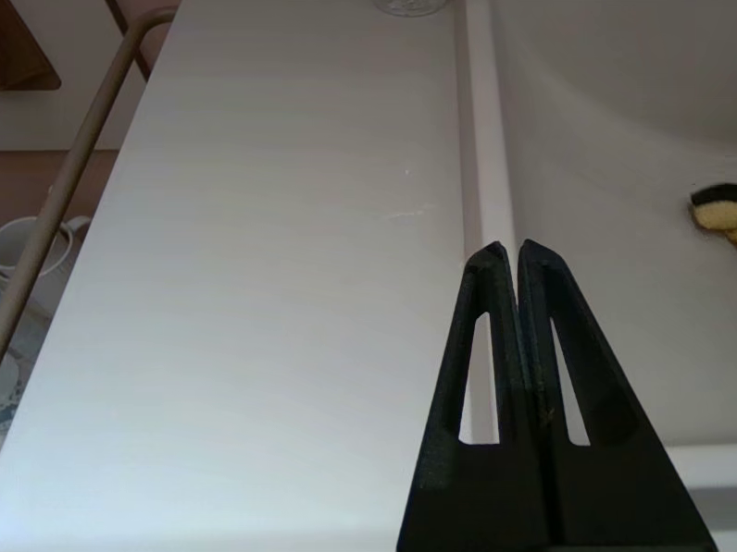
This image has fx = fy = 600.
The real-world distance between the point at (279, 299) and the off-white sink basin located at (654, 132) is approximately 323 mm.
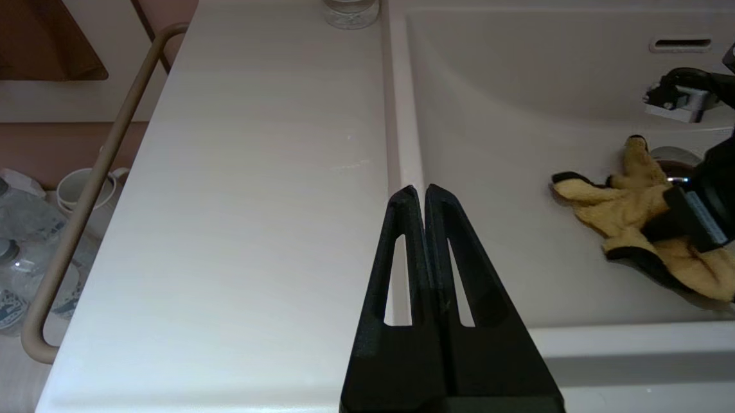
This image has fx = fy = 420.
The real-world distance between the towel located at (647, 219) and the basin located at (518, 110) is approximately 180 mm.
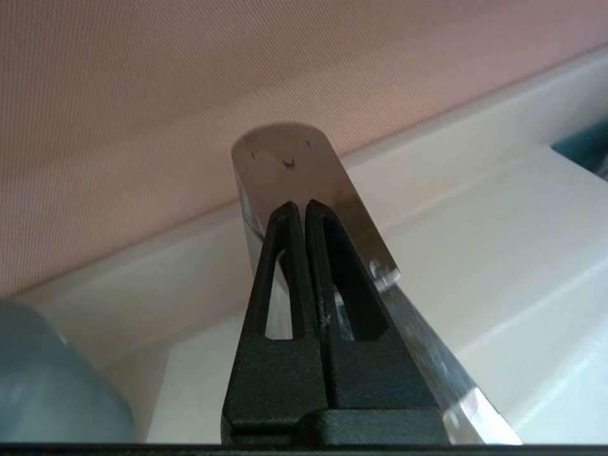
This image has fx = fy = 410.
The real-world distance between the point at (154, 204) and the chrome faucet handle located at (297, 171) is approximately 132 mm.
